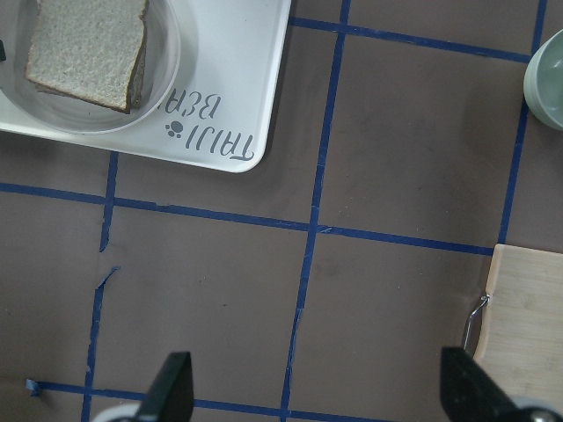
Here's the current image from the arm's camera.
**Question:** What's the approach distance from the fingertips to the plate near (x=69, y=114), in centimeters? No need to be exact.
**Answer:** It's 33 centimeters.

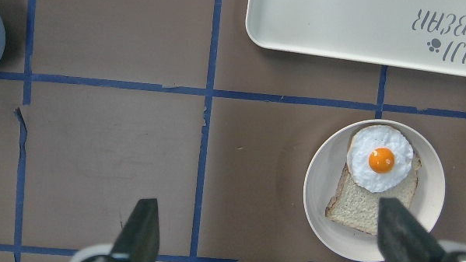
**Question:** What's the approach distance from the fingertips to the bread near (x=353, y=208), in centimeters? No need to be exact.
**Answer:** It's 32 centimeters.

